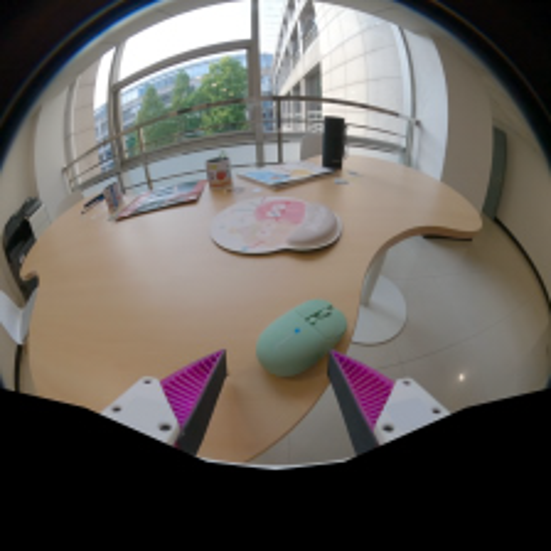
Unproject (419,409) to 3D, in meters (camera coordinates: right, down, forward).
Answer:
(0.066, 0.062, 0.065)

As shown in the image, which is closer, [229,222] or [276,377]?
[276,377]

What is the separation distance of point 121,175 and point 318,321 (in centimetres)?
252.4

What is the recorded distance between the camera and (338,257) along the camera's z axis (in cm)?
32.1

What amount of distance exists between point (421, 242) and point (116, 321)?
2283mm

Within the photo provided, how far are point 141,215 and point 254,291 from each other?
448mm

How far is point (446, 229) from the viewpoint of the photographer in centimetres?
41.5

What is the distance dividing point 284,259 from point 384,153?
7.242 ft

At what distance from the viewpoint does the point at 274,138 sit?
163.3 centimetres

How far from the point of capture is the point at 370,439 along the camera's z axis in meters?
0.060

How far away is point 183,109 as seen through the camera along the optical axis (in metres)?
1.350

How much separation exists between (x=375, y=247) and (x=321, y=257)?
0.105 meters

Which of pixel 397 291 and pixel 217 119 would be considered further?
pixel 217 119

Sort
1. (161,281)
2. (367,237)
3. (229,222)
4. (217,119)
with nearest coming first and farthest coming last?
(161,281) < (367,237) < (229,222) < (217,119)

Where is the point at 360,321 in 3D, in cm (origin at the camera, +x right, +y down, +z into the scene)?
(47.5, 25.9, 112.7)

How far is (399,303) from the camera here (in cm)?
118.4

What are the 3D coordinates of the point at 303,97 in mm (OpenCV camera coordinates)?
(232, -1477, 1311)

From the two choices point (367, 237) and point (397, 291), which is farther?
point (397, 291)

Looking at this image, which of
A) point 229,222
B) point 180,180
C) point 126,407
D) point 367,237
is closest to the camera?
point 126,407

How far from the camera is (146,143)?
1.513 meters

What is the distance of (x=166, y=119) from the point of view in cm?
138.9

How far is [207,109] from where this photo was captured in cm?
140.8

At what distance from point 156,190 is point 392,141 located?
2184 mm
